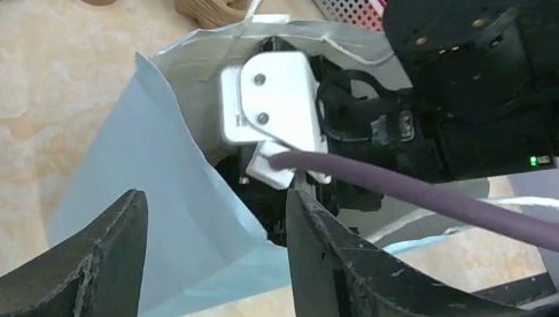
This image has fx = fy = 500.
> How far from the spot at pixel x=63, y=273 is the spot at pixel x=434, y=80? Answer in meters. Round it.
0.18 m
> The spot at pixel x=460, y=128 vs the spot at pixel x=1, y=24: is the first one farther from the camera? Answer yes or no.
no
> How distant is the spot at pixel x=321, y=142 from the spot at pixel x=1, y=24? Answer in meters. Round it.
0.38 m
